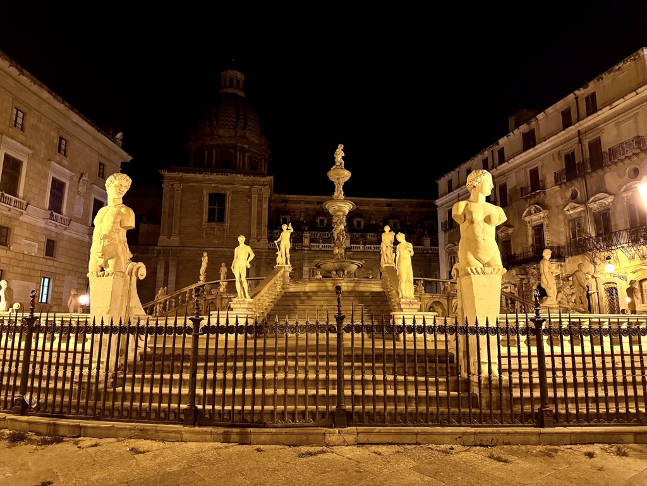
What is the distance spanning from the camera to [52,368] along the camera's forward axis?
751 centimetres

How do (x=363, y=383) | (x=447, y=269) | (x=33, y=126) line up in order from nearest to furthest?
(x=363, y=383) → (x=33, y=126) → (x=447, y=269)

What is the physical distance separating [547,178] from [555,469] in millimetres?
28625

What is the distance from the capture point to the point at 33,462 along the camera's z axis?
443cm

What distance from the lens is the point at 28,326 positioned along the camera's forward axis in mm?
6184

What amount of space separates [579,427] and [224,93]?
4575cm

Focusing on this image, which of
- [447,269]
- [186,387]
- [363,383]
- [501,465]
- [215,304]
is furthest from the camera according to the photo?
[447,269]

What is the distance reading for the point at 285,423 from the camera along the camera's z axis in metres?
5.19

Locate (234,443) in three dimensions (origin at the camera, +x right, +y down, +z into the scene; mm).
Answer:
(-1087, 2431, 5031)

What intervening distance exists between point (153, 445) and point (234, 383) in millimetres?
1160

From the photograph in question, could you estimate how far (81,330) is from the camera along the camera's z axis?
6.06 m

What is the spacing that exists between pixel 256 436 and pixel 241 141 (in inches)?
1564

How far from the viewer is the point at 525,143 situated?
102 feet

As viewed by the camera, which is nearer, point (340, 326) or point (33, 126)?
point (340, 326)

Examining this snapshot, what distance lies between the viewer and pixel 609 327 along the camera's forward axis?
5422mm

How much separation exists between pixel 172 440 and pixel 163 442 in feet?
0.34

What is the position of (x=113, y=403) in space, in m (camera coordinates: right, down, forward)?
(-2.74, 2.09, 5.41)

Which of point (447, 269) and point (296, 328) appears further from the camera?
point (447, 269)

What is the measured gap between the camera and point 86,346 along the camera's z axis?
8.10 meters

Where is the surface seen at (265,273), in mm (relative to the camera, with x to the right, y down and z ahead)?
(-5203, 2758, 37250)

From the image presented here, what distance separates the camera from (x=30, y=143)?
23641mm

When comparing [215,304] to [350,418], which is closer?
[350,418]

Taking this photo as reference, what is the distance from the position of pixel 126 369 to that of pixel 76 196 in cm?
2597
